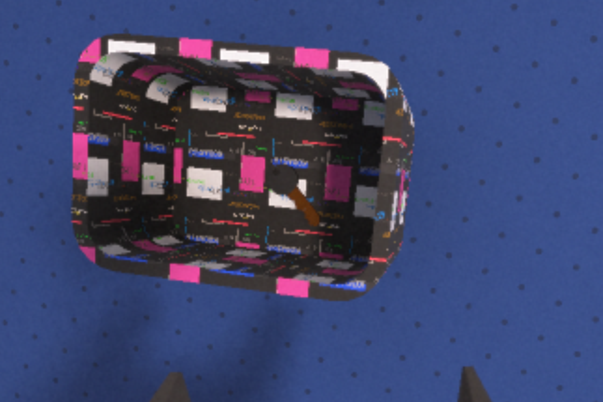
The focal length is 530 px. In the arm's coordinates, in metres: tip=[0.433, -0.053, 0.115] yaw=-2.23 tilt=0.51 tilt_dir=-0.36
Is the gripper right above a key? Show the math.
Key: pixel (292, 191)
Going straight down, the gripper lands at: (393, 276)
Gap right in the picture ≈ -0.058 m
Gap up in the picture ≈ 0.051 m
Picture right, in the arm's axes = (cos(yaw), sin(yaw)) = (cos(-2.23), sin(-2.23)) = (-0.612, -0.790)
Picture up, in the arm's axes = (-sin(yaw), cos(yaw)) = (0.790, -0.612)
Move = gap right × picture right + gap up × picture up = -0.058 × (-0.612, -0.790) + 0.051 × (0.790, -0.612) = (0.076, 0.015) m
New position = tip + move = (0.433, -0.053) + (0.076, 0.015) = (0.509, -0.038) m
Distance to move = √(0.076² + 0.015²) = 0.077 m
Lined up (within 0.02 m)? 0.077 ≥ 0.02, so no
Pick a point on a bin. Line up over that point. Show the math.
Bin: pixel (219, 156)
Going straight down, the gripper lands at: (393, 276)
Gap right in the picture ≈ -0.103 m
Gap up in the picture ≈ 0.073 m
Picture right, in the arm's axes = (cos(yaw), sin(yaw)) = (cos(-2.23), sin(-2.23)) = (-0.612, -0.790)
Picture up, in the arm's axes = (-sin(yaw), cos(yaw)) = (0.790, -0.612)
Move = gap right × picture right + gap up × picture up = -0.103 × (-0.612, -0.790) + 0.073 × (0.790, -0.612) = (0.121, 0.037) m
New position = tip + move = (0.433, -0.053) + (0.121, 0.037) = (0.554, -0.016) m
Distance to move = √(0.121² + 0.037²) = 0.127 m
Already lined up (within 0.02 m)? 0.127 ≥ 0.02, so no
